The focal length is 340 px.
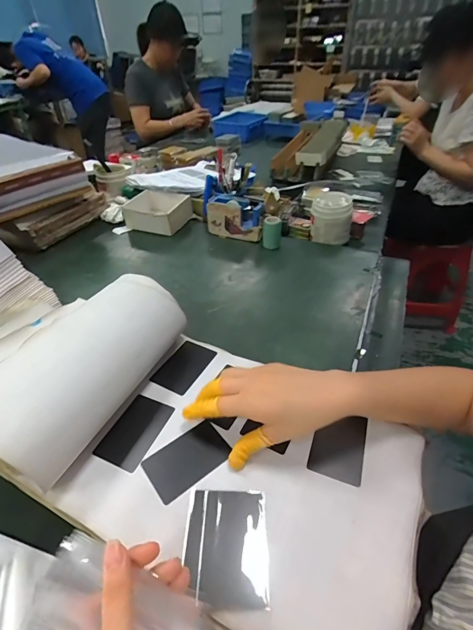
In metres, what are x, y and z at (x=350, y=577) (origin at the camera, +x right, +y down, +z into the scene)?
(0.096, 0.220, 0.287)

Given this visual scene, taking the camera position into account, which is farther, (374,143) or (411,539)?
(374,143)

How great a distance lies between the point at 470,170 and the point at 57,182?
129.4cm

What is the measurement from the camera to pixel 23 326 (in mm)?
545

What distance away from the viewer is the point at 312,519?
0.317 metres

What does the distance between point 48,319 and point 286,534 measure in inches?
18.82

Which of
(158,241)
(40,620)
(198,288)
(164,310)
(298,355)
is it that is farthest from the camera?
(158,241)

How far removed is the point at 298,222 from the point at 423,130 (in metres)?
0.599

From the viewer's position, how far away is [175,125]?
1612mm

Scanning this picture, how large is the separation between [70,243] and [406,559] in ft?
2.788

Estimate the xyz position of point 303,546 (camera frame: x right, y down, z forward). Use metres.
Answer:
(0.059, 0.203, 0.302)

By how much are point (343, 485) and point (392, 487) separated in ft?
0.166

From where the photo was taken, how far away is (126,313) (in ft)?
1.408

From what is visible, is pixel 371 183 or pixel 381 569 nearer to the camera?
pixel 381 569

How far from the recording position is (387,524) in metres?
0.316

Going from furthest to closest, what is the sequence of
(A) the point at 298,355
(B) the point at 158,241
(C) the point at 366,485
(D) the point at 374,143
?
1. (D) the point at 374,143
2. (B) the point at 158,241
3. (A) the point at 298,355
4. (C) the point at 366,485

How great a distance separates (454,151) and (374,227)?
54.4cm

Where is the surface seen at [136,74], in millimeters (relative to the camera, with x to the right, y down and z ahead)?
(-452, -1086, 1546)

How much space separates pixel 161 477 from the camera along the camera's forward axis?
1.141ft

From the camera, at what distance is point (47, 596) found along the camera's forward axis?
21.6cm

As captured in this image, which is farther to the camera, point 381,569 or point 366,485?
point 366,485

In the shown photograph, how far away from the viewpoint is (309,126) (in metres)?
1.336

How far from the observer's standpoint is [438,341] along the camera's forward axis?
158.9 centimetres
